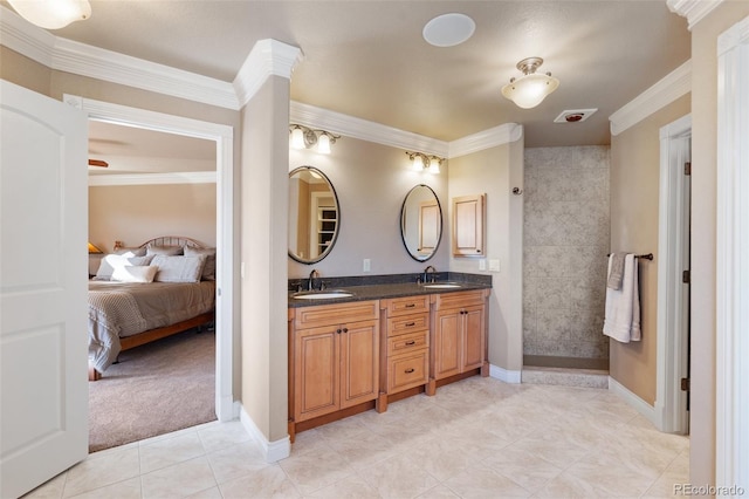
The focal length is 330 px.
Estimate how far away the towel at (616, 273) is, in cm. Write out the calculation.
Opposite edges: (618, 252), (613, 289)
True span ~ 31.4 cm
Span in pixels = sqrt((618 - 613)**2 + (289 - 252)**2) = 37 px
Distance from the camera = focal length * true span / span in pixels = 330 * 31.4 / 37 = 280.1 cm
